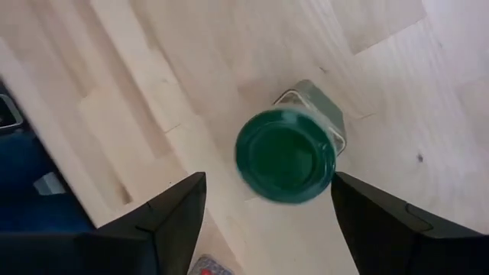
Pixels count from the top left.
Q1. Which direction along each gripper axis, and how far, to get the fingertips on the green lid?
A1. I'd say 0.7 centimeters to the right, 1.3 centimeters up and 0.1 centimeters back.

